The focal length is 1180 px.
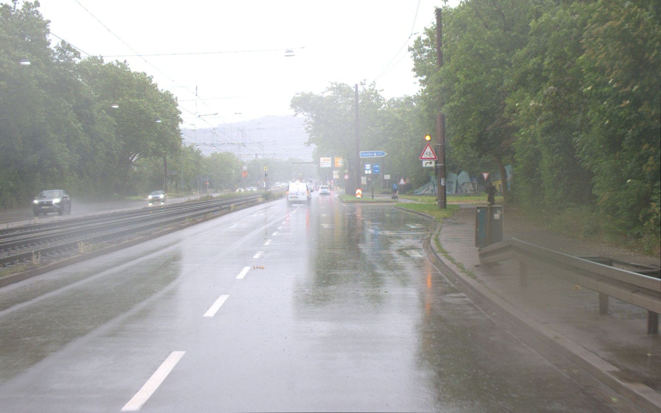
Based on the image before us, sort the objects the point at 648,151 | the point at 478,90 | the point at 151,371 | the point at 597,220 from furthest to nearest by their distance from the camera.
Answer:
1. the point at 478,90
2. the point at 597,220
3. the point at 648,151
4. the point at 151,371

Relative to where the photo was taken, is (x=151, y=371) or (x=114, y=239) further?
(x=114, y=239)

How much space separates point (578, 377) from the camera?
9.78 meters

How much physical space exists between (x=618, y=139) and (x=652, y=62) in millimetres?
2060

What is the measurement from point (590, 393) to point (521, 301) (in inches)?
245

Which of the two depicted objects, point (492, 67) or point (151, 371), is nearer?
point (151, 371)

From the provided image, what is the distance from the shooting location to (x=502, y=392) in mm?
8909

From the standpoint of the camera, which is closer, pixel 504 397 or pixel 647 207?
pixel 504 397

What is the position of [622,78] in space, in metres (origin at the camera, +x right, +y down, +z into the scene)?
(5.98, -2.49, 23.96)

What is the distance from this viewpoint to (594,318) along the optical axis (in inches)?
519

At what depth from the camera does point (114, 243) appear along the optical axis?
2846 cm

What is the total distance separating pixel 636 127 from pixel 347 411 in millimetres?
17003

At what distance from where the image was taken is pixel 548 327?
41.1 ft

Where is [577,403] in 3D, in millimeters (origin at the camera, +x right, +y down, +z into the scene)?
(1792, 1443, 8494)

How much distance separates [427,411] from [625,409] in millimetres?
1393

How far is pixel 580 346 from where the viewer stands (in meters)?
10.8

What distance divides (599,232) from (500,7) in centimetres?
3497

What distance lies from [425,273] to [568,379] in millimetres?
59832

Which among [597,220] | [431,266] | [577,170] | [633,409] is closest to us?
[633,409]

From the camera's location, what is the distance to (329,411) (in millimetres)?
8245

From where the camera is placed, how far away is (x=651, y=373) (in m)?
9.28

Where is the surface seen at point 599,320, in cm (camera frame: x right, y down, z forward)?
(292, 127, 1273)

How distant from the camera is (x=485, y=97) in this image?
61278mm
